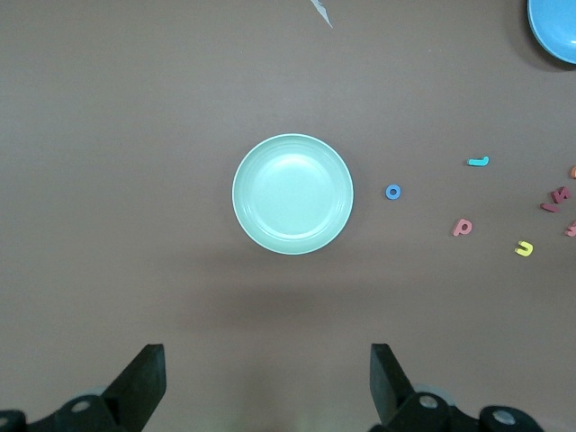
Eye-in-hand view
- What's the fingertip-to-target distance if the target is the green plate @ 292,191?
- It measures 435 mm.
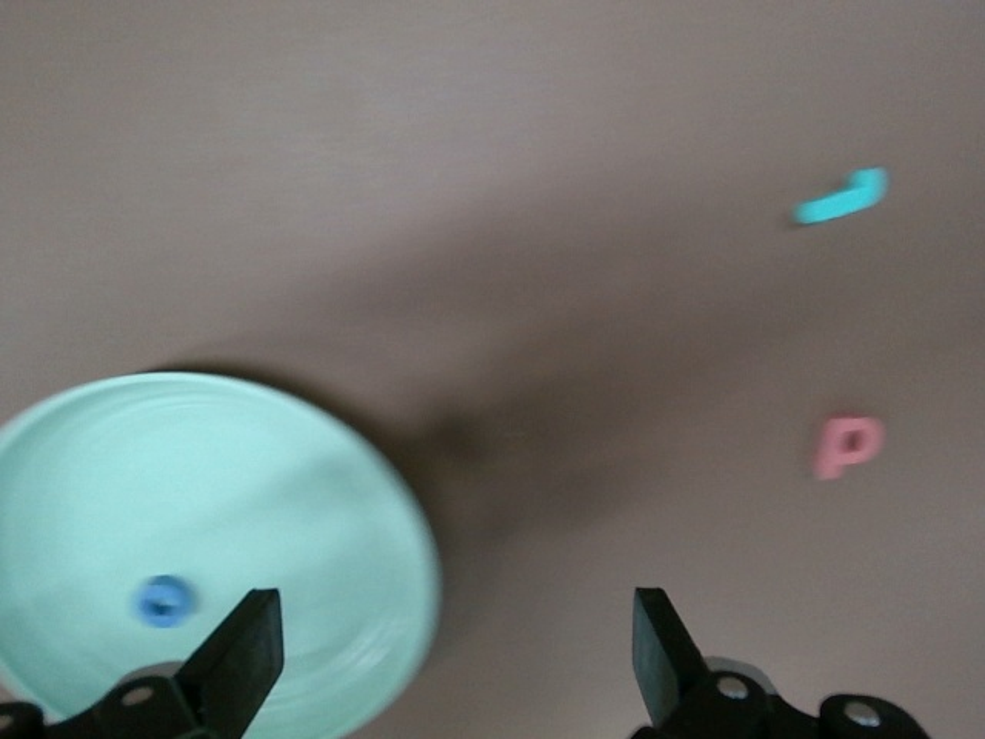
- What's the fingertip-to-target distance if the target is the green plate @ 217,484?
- It measures 147 mm.
